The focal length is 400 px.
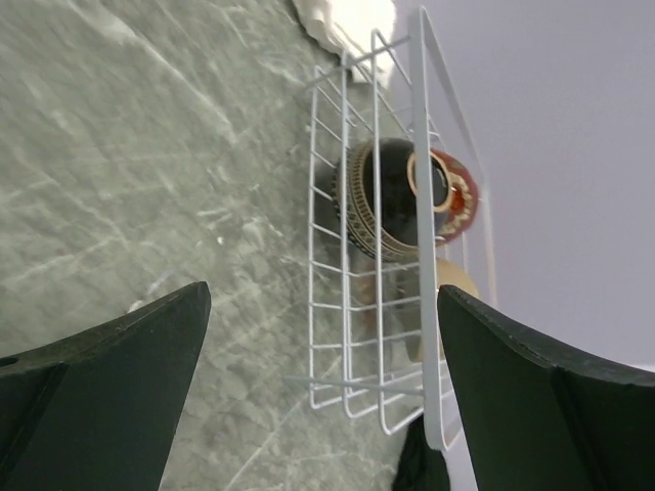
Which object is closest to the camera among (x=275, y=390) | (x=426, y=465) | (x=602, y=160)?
(x=275, y=390)

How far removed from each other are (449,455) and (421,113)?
0.662 m

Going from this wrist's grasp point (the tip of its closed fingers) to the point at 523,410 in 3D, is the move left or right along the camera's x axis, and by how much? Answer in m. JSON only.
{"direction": "right", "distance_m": 0.043}

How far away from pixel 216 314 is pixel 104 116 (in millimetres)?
121

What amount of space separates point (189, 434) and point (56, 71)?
185 mm

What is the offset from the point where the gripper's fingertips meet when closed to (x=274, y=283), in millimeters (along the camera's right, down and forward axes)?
(-39, 11, 147)

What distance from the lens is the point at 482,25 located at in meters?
0.527

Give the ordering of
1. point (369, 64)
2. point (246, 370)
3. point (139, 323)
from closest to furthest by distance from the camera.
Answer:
point (139, 323), point (246, 370), point (369, 64)

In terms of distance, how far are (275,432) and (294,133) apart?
234 mm

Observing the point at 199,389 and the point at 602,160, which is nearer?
the point at 199,389

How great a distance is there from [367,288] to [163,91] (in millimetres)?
303

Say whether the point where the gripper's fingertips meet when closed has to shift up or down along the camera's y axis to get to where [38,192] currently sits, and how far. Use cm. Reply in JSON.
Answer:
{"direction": "up", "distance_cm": 3.8}

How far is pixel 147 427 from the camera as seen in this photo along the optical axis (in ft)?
0.341

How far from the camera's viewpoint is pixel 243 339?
25.9 cm

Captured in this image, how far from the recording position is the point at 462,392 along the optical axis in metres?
0.121

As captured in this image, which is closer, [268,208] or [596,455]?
[596,455]

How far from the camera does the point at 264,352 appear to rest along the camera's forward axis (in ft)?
0.912

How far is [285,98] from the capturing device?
0.332 meters

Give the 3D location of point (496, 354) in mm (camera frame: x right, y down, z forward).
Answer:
(38, 26, 94)

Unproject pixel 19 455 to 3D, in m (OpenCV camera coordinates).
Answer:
(-0.052, 0.035, 0.066)

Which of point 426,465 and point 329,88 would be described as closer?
point 329,88

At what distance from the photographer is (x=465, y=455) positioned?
2.310 feet

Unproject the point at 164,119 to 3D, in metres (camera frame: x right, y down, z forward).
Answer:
(-0.093, -0.067, 0.217)

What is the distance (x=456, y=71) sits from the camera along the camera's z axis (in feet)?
1.860

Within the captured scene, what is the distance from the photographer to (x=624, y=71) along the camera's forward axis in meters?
0.505

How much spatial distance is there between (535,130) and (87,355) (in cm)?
62.9

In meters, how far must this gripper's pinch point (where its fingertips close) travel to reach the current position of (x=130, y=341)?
0.069
